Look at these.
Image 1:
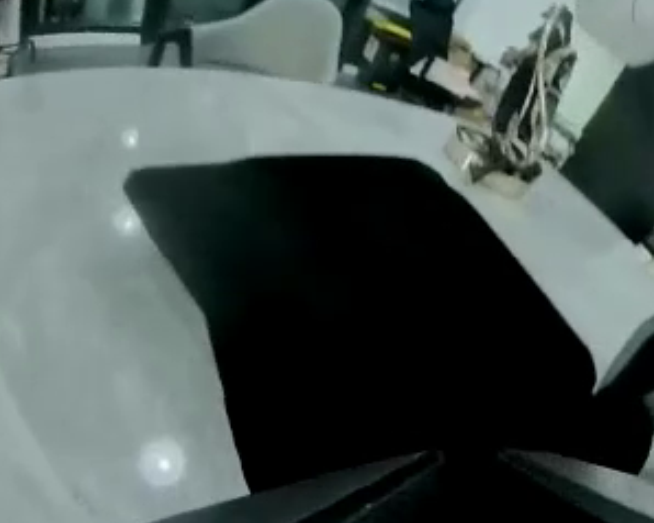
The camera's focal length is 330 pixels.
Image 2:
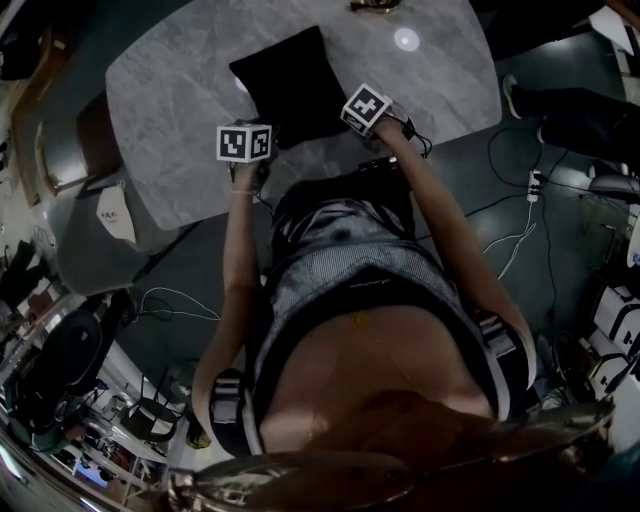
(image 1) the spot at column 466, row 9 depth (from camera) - 264.5 centimetres
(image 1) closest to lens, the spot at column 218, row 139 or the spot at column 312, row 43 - The spot at column 218, row 139
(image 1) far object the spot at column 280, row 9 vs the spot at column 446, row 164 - The spot at column 280, row 9
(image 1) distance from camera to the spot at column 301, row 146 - 34.5 centimetres
